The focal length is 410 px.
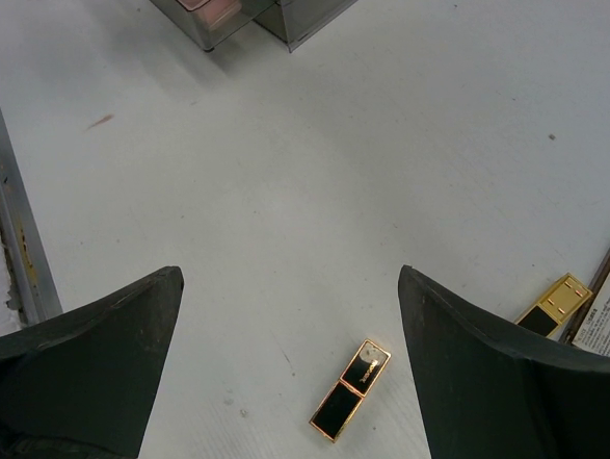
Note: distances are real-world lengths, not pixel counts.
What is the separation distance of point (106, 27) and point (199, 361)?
463 millimetres

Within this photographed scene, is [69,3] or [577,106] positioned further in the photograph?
[69,3]

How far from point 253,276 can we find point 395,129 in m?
0.206

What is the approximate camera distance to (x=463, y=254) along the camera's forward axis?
1.151 feet

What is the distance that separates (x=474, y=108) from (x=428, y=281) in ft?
1.137

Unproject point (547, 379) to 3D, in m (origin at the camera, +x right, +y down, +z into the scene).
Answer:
(0.036, 0.022, 0.060)

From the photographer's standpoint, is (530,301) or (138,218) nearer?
(530,301)

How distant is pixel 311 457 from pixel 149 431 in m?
0.129

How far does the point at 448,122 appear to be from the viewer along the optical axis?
0.412 meters

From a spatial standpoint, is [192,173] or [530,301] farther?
[192,173]

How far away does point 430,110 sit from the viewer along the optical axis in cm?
42.1

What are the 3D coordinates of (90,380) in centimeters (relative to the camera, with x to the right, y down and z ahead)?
(-4.7, 3.3, 8.8)

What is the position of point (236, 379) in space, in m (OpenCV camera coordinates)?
(-0.055, 0.121, 0.326)

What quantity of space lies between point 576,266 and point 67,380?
37.5 centimetres

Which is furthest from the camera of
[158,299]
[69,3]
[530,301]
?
[69,3]

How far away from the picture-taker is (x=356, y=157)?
0.406 meters

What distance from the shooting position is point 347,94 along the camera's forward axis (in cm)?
44.3

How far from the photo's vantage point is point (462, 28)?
46.6cm

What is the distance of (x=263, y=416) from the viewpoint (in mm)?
312

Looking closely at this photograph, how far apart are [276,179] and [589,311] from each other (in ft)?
0.951

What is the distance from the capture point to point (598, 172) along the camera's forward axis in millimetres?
371

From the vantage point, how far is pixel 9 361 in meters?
0.065

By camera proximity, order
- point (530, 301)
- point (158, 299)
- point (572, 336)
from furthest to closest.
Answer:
point (530, 301), point (572, 336), point (158, 299)
